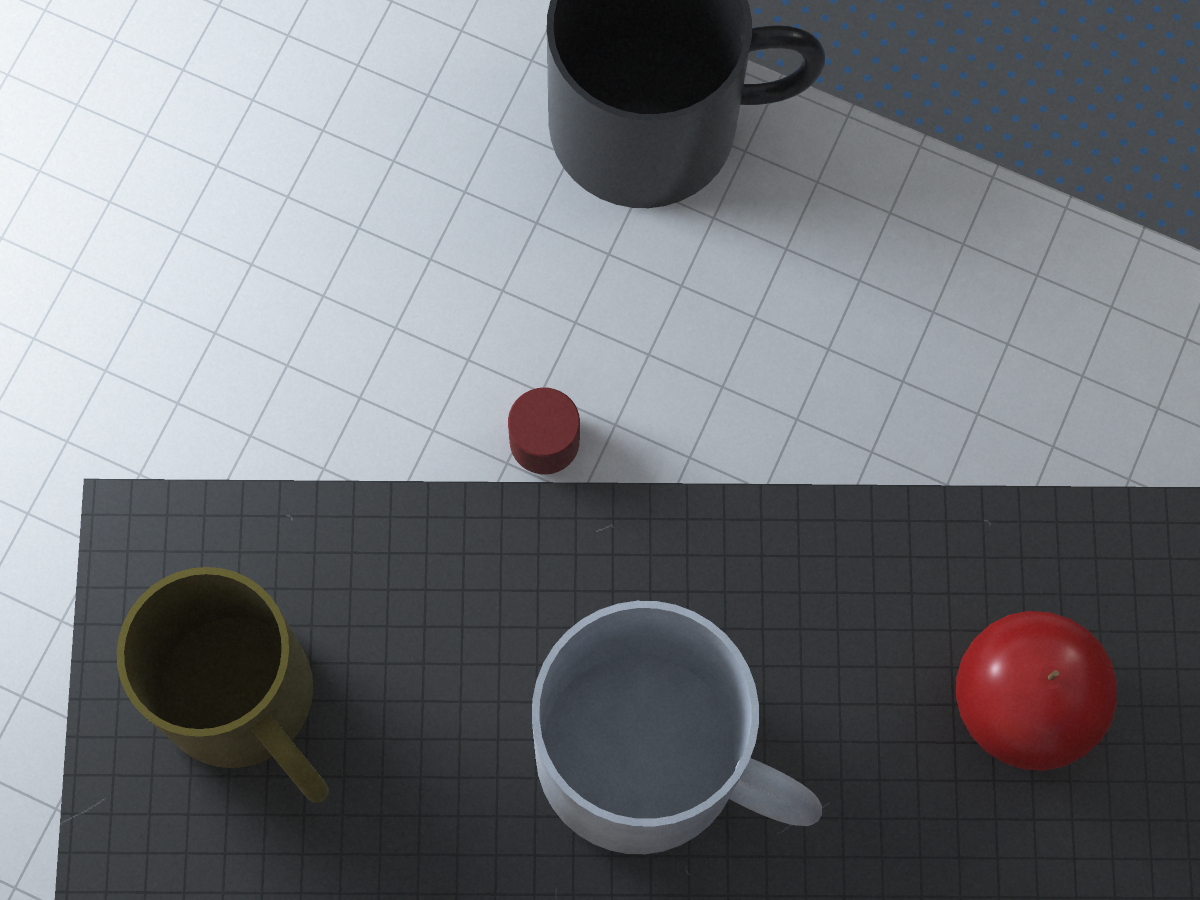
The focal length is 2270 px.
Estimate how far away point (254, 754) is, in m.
0.976
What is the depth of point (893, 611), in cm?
102.1
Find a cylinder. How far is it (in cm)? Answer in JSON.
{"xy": [544, 430], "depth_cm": 100.9}
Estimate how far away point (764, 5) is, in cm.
214.8
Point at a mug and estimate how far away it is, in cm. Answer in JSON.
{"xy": [219, 672], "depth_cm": 100.5}
